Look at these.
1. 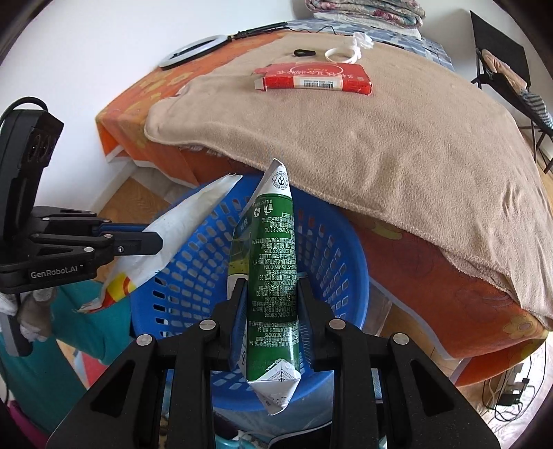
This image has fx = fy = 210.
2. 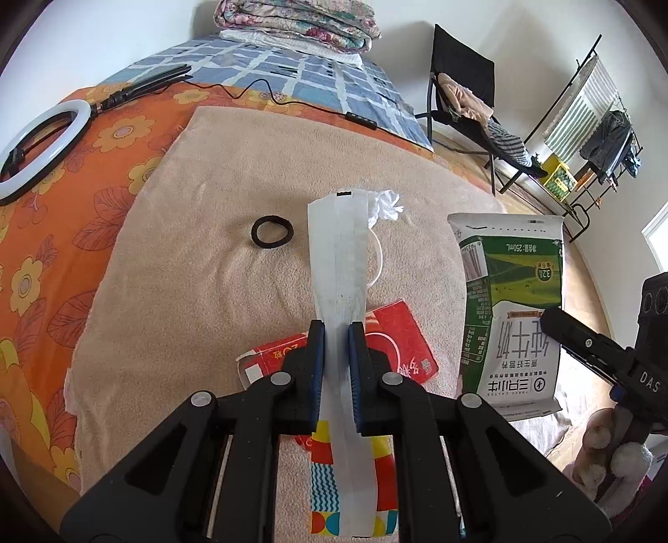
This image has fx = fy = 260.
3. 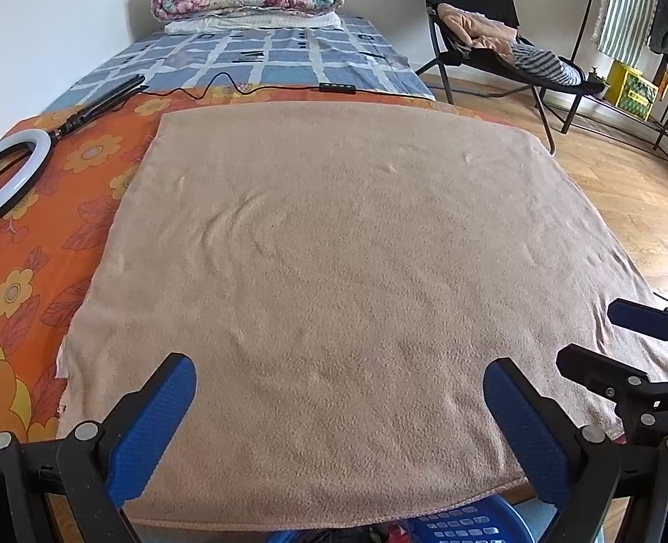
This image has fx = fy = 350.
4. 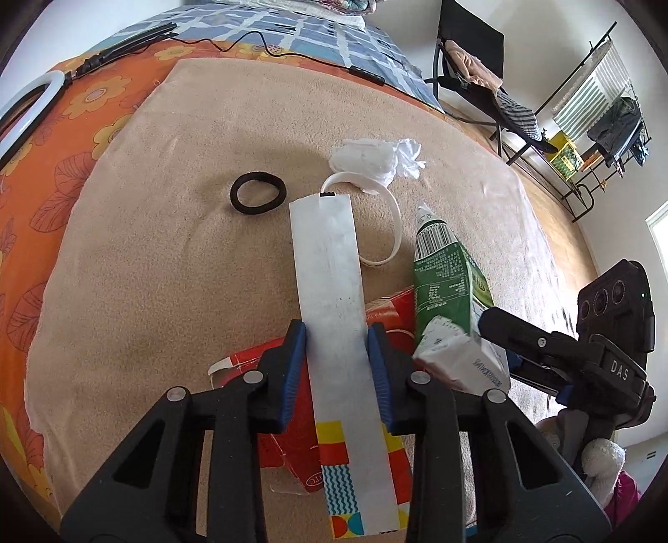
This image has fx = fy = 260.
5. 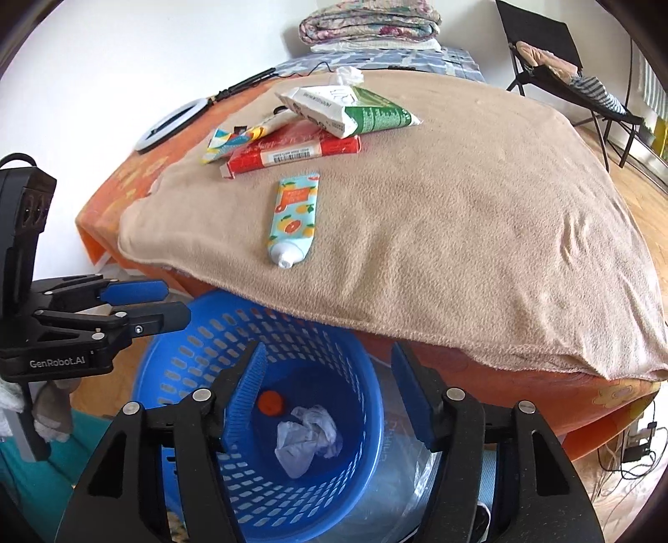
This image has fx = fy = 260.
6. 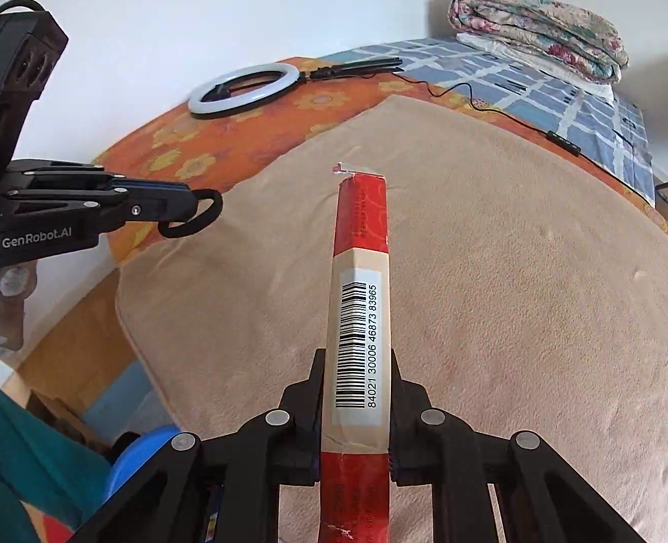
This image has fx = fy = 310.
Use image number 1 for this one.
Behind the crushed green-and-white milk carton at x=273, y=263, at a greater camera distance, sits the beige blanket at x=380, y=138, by 2.3 inches.
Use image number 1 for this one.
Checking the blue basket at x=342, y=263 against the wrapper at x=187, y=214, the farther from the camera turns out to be the blue basket.
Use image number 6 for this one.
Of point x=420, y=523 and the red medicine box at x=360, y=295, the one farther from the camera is point x=420, y=523.
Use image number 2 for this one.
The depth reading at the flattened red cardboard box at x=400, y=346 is 7.6 inches.
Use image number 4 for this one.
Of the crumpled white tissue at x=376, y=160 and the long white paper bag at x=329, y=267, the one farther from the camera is the crumpled white tissue.
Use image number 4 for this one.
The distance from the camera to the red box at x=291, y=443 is 3.7 inches.
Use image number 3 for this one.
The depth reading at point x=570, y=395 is 9.4 inches.
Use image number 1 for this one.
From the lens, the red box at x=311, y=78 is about 7.9 inches away.
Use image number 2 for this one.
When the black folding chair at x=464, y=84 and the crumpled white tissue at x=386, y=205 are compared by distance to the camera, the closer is the crumpled white tissue.
